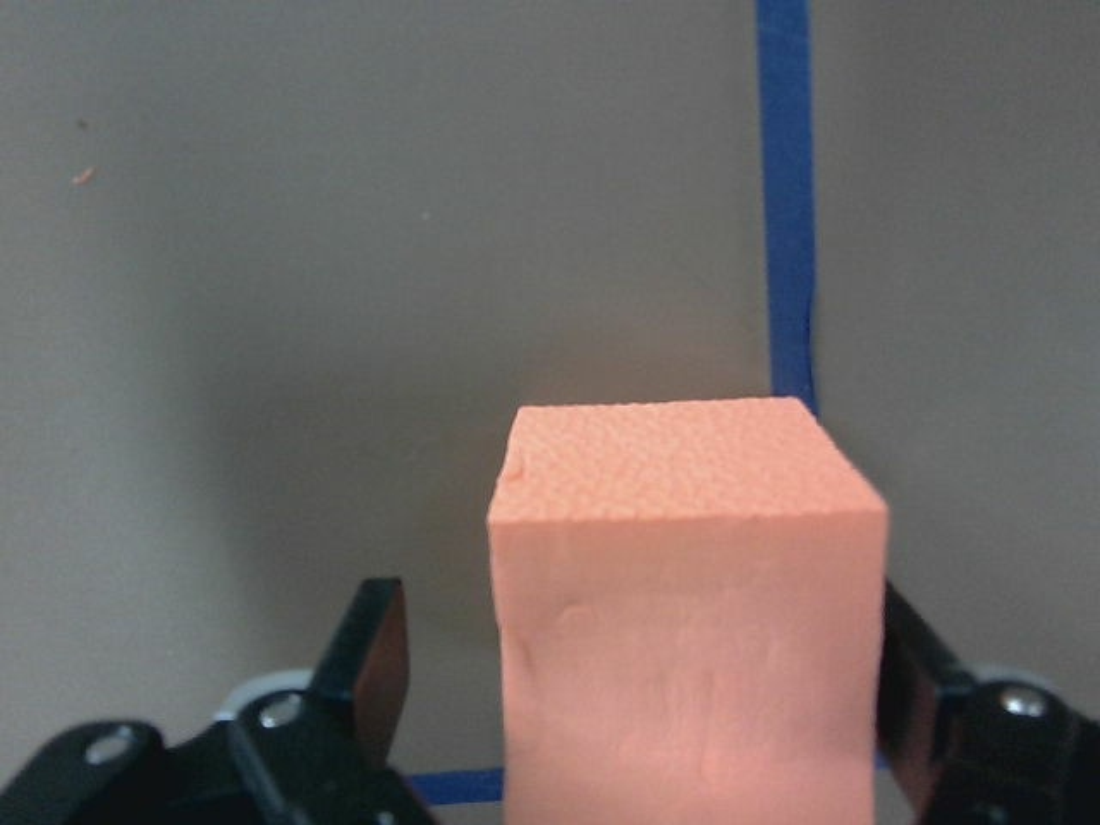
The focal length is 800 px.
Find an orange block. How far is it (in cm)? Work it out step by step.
Pixel: (690, 550)
Opposite edges: (497, 611), (880, 611)
Apparent size = 880 - 497 = 383 px
True size ≈ 5.8 cm
Distance from the camera = focal length × true size / apparent size = 800 × 5.8 / 383 = 12.1 cm
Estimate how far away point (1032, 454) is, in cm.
17.1
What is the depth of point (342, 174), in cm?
16.1
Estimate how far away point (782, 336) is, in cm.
16.6
